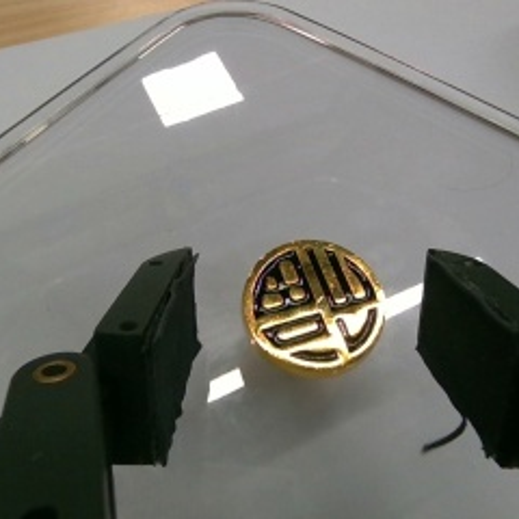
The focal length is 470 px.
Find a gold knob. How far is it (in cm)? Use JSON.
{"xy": [312, 303], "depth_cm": 10.3}
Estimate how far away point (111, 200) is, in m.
0.164
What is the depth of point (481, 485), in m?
0.125
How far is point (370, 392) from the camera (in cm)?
13.6
